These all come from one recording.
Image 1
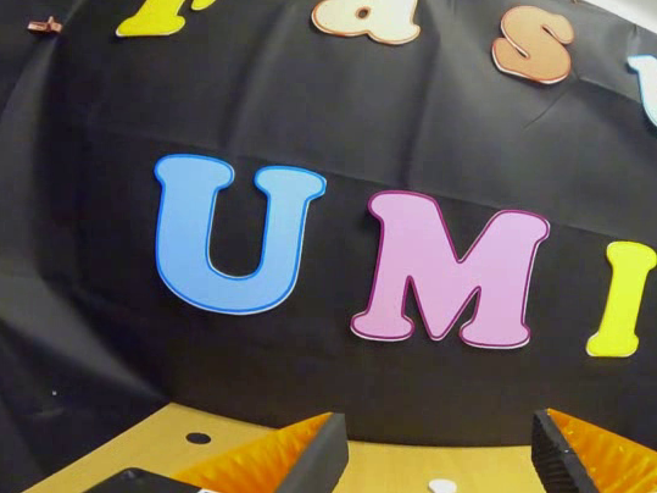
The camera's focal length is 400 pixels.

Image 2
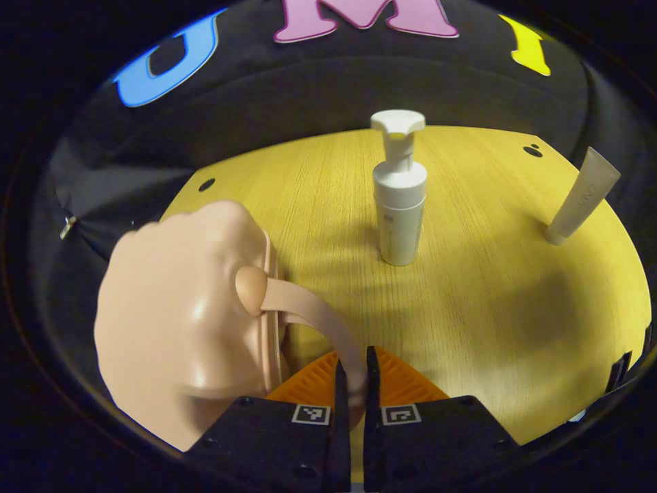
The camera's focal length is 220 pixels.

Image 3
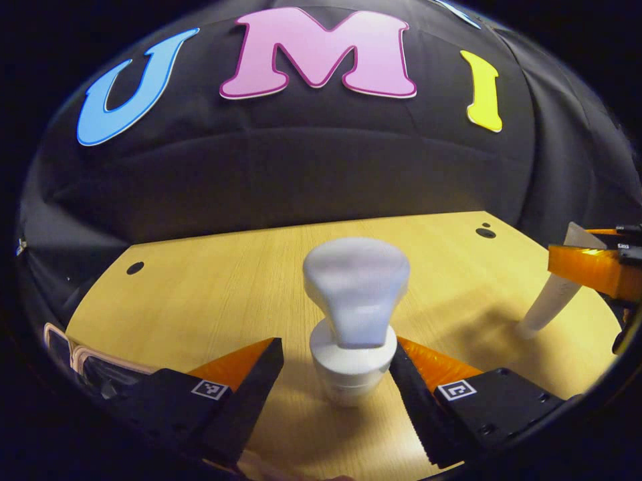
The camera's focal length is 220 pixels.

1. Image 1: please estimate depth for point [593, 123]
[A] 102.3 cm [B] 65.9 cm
[B] 65.9 cm
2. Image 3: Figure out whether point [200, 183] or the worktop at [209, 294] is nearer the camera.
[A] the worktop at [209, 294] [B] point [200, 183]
[A] the worktop at [209, 294]
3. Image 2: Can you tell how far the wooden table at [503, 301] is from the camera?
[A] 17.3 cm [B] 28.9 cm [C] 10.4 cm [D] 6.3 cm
[A] 17.3 cm
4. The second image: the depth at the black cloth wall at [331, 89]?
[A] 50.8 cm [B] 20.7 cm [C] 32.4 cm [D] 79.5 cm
[C] 32.4 cm
